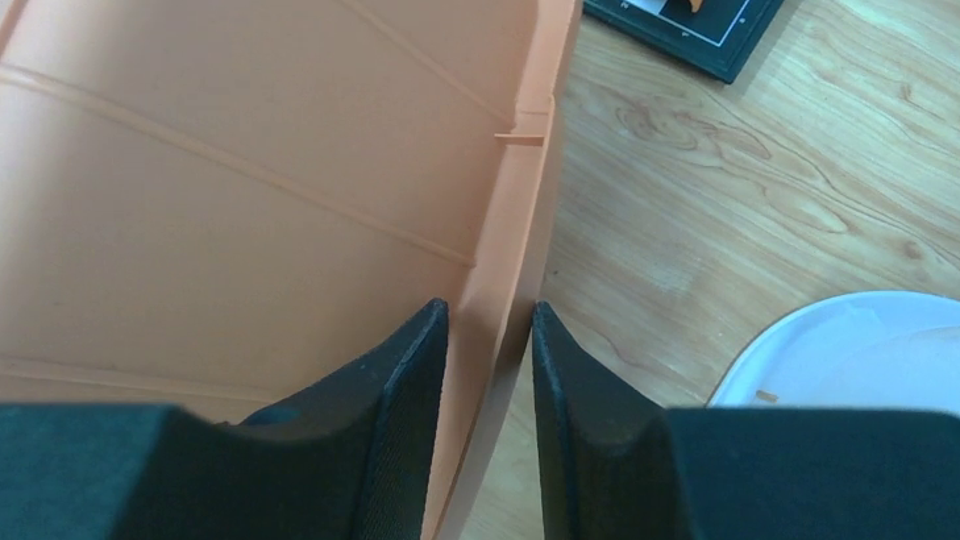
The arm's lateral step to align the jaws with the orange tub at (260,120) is 2 in to the left.
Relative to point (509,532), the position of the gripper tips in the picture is higher.
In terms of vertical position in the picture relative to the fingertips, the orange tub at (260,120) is further up.
